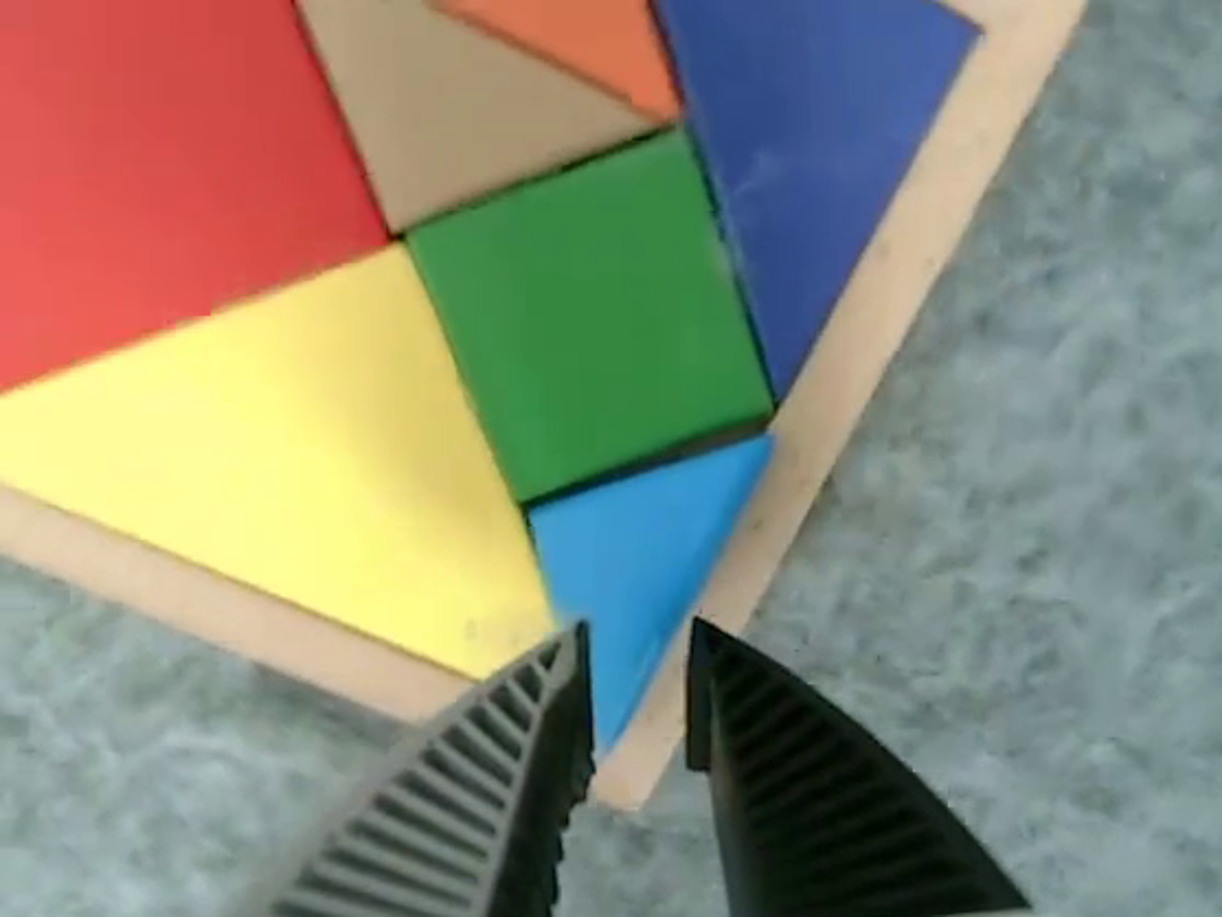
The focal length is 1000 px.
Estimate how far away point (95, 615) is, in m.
0.147
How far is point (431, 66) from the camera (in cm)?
11.2
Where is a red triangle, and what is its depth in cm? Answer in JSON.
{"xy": [154, 154], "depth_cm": 11.4}
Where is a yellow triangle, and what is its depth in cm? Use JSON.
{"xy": [288, 461], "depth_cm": 12.7}
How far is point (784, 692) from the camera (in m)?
0.111
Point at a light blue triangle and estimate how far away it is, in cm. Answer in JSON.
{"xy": [641, 551], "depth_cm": 13.0}
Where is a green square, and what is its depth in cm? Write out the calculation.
Location: (589, 308)
Edges: (543, 178), (647, 458)
Span in pixels = √((647 − 543)² + (458 − 178)²) = 299 px
Actual span ≈ 3.5 cm
Depth = focal length × actual span / span in pixels = 1000 × 3.5 / 299 = 11.7 cm
